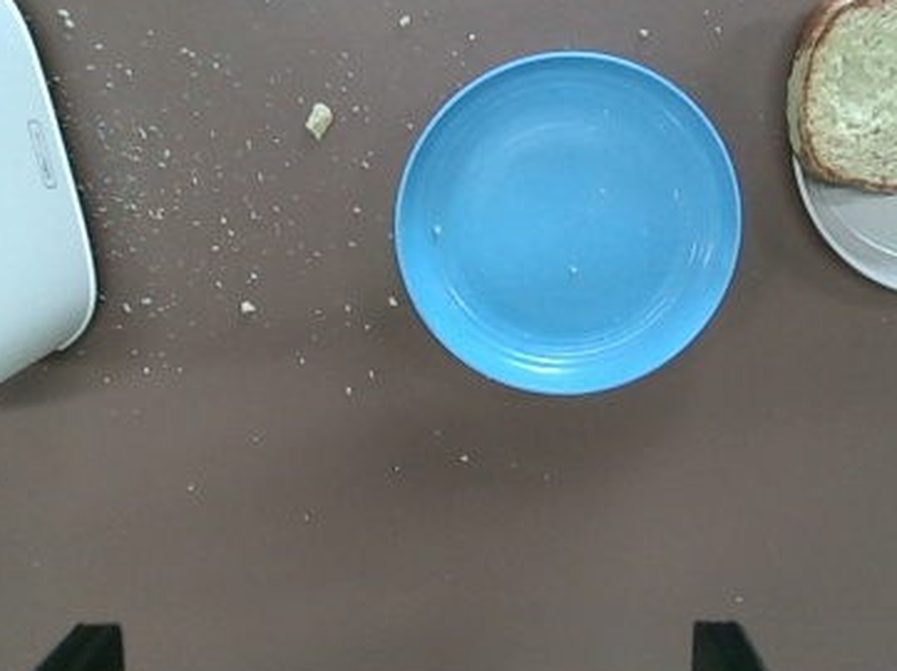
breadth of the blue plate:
8 inches
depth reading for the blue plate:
22 inches
